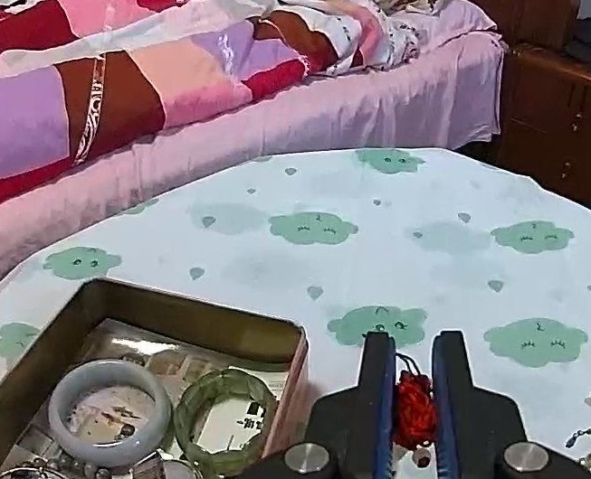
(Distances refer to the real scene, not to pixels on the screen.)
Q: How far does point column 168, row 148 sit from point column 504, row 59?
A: ~1033 mm
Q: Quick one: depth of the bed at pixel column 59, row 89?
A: The camera is 844 mm from the bed at pixel column 59, row 89.
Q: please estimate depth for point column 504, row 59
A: That's 1456 mm.
